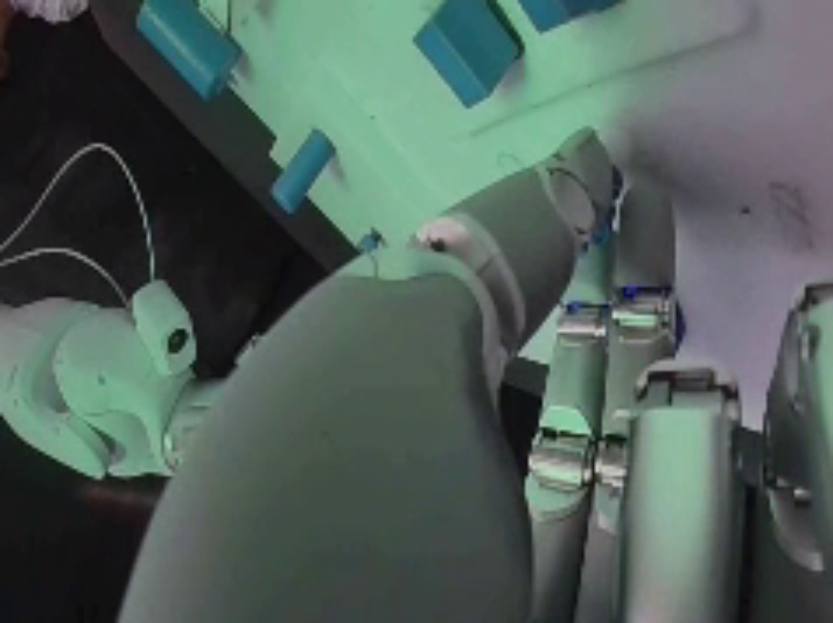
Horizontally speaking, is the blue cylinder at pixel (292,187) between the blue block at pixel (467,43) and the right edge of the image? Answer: no
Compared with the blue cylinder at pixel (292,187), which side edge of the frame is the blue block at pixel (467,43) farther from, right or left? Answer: left
